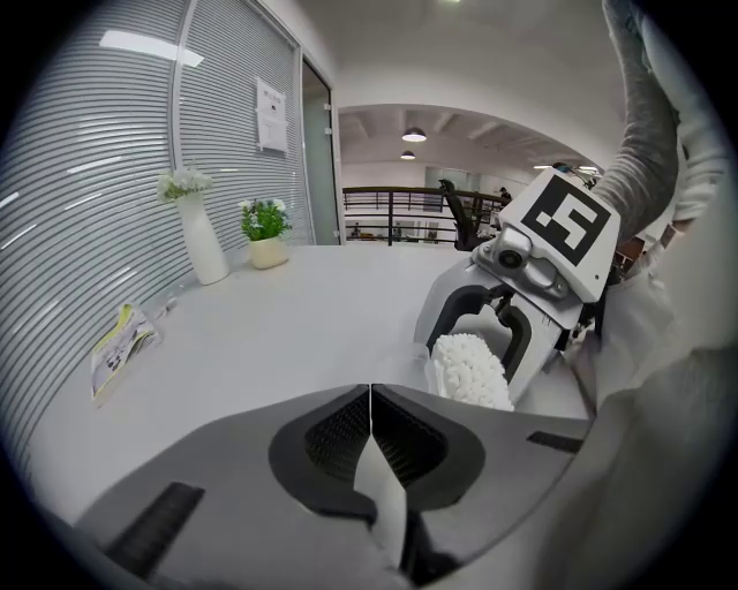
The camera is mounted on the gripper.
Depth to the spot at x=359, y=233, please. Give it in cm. 341.4cm
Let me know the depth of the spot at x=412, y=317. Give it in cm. 25.8cm
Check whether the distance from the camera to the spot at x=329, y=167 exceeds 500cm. No
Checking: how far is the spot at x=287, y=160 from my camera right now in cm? 105.6cm
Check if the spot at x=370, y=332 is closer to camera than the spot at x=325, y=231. Yes
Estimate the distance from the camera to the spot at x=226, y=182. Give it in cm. 61.6cm
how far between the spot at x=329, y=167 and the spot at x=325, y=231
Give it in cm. 89.5cm
